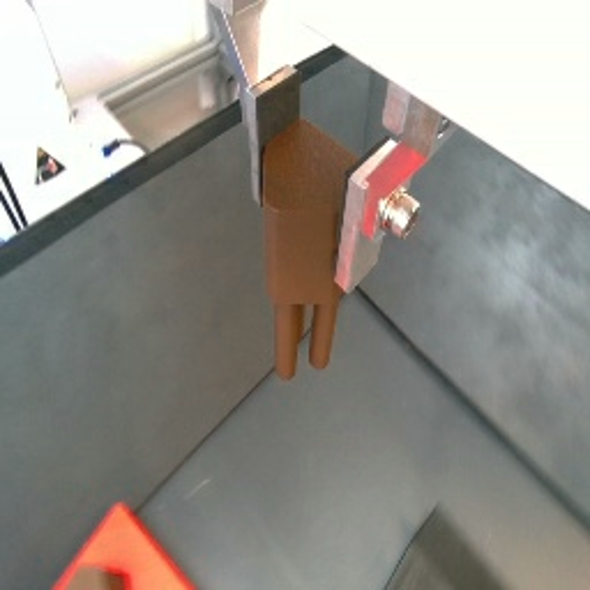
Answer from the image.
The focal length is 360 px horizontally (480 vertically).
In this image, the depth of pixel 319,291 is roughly 152 millimeters.
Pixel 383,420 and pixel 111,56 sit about 703 millimeters from each other.
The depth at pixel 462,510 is 383 millimeters.
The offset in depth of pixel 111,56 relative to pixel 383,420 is 270 millimeters.
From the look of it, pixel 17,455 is 309 millimeters from the camera.
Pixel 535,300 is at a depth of 395 millimeters.
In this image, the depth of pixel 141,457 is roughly 366 millimeters.
